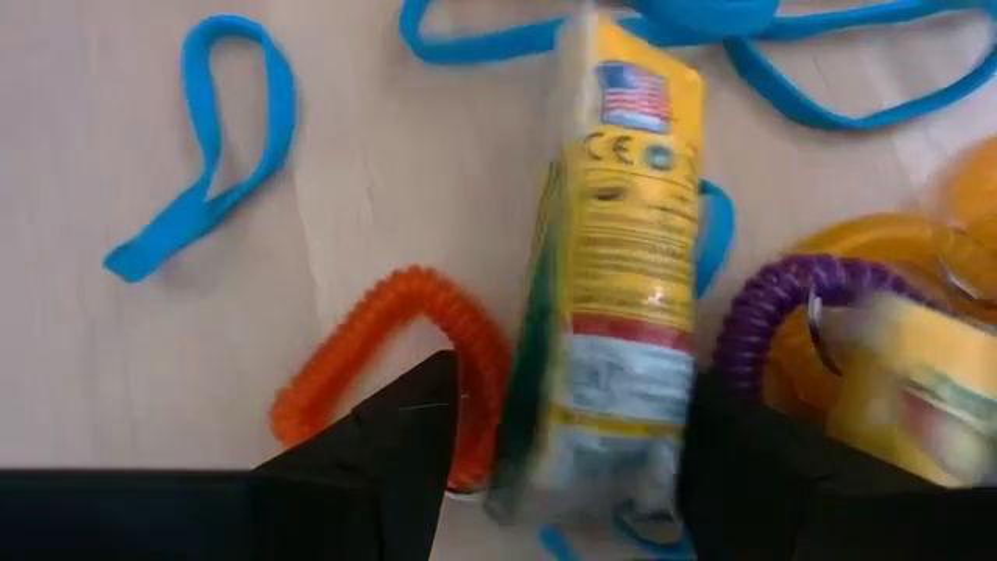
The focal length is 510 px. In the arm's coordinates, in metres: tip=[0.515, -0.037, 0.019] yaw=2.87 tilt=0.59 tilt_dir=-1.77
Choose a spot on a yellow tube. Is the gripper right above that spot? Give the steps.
Yellow tube: at (614, 296)
Spot straight below the gripper: (549, 375)
Gap right in the picture ≈ 0.010 m
Gap up in the picture ≈ 0.010 m
Picture right, in the arm's axes = (cos(yaw), sin(yaw)) = (cos(2.87), sin(2.87)) = (-0.963, 0.268)
Picture up, in the arm's axes = (-sin(yaw), cos(yaw)) = (-0.268, -0.963)
Move = gap right · picture right + gap up · picture up = 0.010 · (-0.963, 0.268) + 0.010 · (-0.268, -0.963) = (-0.012, -0.007) m
Goal = tip + move = (0.515, -0.037) + (-0.012, -0.007) = (0.503, -0.044) m
Length of the move = √((-0.012)² + (-0.007)²) = 0.014 m
Lined up (within 0.02 m)? 0.014 < 0.02, so yes
